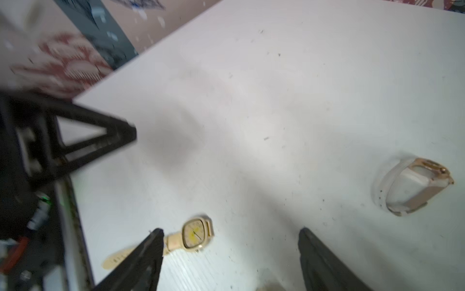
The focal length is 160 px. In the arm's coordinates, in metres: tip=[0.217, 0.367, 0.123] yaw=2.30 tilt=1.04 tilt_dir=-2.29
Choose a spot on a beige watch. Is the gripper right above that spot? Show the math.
Beige watch: pixel (194, 237)
Spot straight below the gripper: (250, 246)
Error right in the picture ≈ -0.068 m
Error up in the picture ≈ 0.008 m
Picture right, in the arm's axes = (cos(yaw), sin(yaw)) = (cos(2.30), sin(2.30)) = (-0.666, 0.746)
Picture up, in the arm's axes = (-sin(yaw), cos(yaw)) = (-0.746, -0.666)
Move = error right * picture right + error up * picture up = -0.068 * (-0.666, 0.746) + 0.008 * (-0.746, -0.666) = (0.039, -0.056) m
New position = tip + move = (0.217, 0.367) + (0.039, -0.056) = (0.256, 0.311) m
Distance to move = sqrt(0.039^2 + (-0.056)^2) = 0.068 m
Lined up (within 0.02 m)? 0.068 >= 0.02, so no
